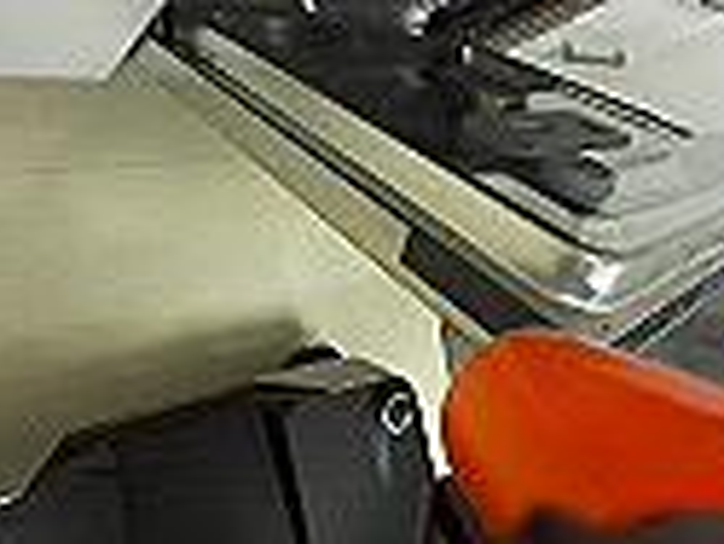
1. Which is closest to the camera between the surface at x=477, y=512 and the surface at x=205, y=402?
The surface at x=477, y=512.
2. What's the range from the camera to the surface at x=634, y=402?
0.115m.
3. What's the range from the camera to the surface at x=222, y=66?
0.527m.
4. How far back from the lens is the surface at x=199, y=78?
0.523m.
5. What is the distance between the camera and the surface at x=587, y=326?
0.295m.
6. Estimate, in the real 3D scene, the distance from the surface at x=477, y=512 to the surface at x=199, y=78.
0.509m.
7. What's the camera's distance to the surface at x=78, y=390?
0.747m.
